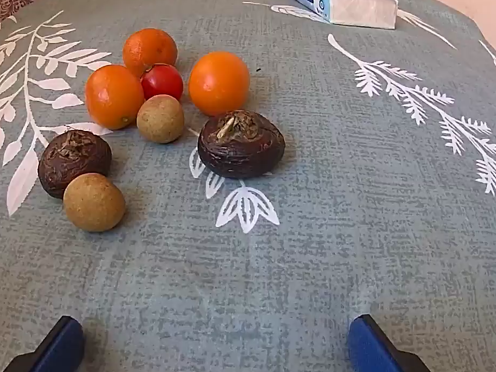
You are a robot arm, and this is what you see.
Comparing the tan fruit at pixel 95,207 with the dark fruit at pixel 238,144, the longer one in reality is the dark fruit.
Since the tan fruit at pixel 95,207 won't move, the dark fruit at pixel 238,144 must go to the left in the image to meet it.
Along the image's vertical axis, the dark fruit at pixel 238,144 is displaced from the tan fruit at pixel 95,207 in this direction: up.
